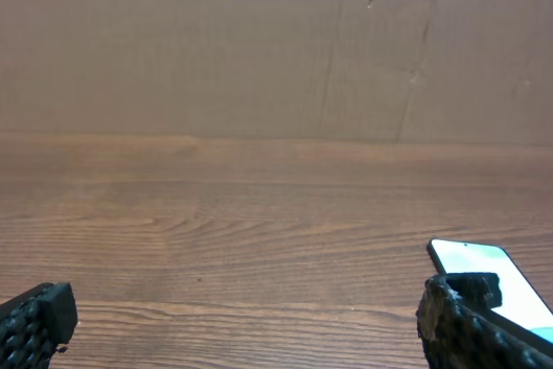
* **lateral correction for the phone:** Right
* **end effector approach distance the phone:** 20.6 cm
